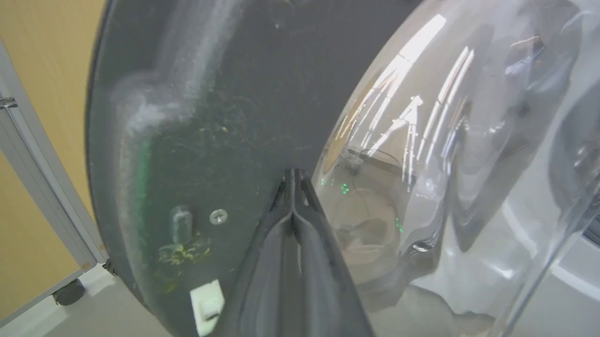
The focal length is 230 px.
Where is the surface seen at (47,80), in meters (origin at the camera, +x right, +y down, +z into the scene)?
(-0.557, -0.189, 0.477)

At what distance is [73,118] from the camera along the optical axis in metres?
0.532

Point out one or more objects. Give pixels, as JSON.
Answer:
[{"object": "glass bowl", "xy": [445, 140]}]

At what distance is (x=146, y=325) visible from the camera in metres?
0.549

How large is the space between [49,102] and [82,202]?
10.59 inches

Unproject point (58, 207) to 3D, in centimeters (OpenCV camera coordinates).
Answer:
(-60.9, 11.1, 55.9)

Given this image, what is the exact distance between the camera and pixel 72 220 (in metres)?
0.591

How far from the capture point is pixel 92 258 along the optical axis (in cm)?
65.4

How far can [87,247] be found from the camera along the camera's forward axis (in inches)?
25.06

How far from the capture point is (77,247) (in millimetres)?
613

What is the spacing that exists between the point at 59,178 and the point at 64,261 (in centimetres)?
24.1

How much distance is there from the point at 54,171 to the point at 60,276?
0.303 meters

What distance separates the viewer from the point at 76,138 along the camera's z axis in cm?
54.4

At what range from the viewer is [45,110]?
1.612 feet

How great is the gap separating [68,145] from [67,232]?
0.240 meters
